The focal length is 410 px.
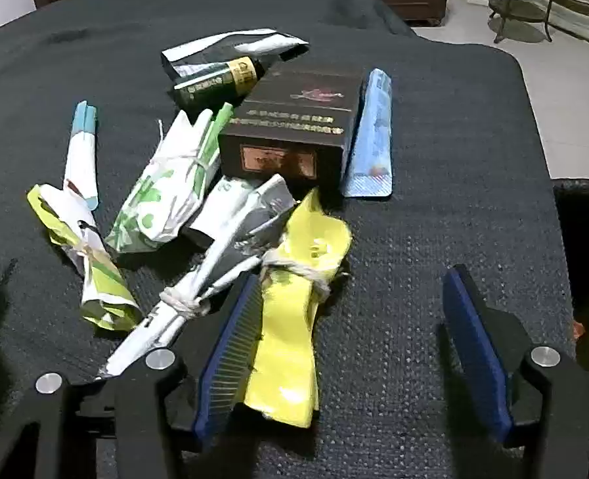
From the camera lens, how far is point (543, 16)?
1343mm

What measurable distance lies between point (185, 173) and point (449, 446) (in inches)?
5.44

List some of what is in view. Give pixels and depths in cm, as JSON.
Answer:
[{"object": "green-white packet", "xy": [169, 179], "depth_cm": 15.4}, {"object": "plant stand", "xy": [517, 7], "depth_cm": 136.7}, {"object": "blue sachet", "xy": [372, 139], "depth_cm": 18.3}, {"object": "green bottle", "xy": [215, 83], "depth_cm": 21.2}, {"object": "tied grey-white wrapper", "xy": [228, 251], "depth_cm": 14.5}, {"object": "dark box", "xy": [293, 126], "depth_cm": 16.3}]

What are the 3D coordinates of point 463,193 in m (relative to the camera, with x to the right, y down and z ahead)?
(0.075, -0.019, 0.168)

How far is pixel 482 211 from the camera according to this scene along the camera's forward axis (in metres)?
0.16

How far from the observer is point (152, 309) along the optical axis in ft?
0.49

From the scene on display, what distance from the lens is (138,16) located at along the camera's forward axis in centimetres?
37.8

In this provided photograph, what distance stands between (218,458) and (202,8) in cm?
41.6

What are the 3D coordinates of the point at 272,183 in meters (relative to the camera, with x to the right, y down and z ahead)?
(-0.008, -0.021, 0.149)

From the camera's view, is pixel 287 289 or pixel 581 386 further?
pixel 287 289

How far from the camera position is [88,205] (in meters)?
0.18

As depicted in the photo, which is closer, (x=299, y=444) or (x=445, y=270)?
(x=299, y=444)

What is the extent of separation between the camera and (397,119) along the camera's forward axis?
20.3cm

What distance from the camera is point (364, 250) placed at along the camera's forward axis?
15.7 centimetres

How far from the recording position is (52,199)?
16.3 centimetres

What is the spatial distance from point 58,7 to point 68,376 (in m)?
0.59

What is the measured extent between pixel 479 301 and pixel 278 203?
0.09 metres
